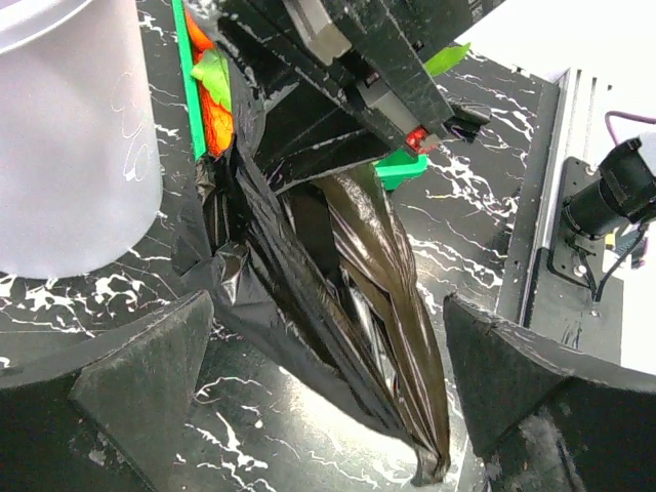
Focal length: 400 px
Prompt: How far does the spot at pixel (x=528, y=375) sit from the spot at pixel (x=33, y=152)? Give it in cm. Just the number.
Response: 25.5

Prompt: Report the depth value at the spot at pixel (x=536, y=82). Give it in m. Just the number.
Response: 0.647

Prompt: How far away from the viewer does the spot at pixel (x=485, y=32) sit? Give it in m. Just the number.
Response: 0.681

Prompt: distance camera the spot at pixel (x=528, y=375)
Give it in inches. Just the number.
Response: 3.3

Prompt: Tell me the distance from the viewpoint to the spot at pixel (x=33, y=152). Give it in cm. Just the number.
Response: 21.6

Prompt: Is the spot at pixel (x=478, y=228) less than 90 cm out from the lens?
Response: Yes

